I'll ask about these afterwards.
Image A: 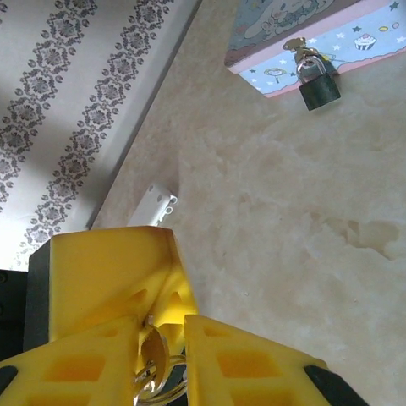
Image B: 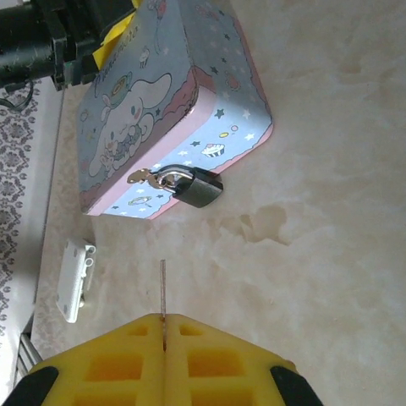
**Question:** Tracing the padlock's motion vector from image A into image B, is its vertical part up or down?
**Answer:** down

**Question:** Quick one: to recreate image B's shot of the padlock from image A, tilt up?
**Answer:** yes

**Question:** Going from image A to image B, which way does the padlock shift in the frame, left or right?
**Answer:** left

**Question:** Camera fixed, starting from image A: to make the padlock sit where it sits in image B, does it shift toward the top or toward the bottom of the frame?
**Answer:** toward the bottom

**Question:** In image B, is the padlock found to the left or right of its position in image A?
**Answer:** left

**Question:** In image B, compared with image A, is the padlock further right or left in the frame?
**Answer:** left

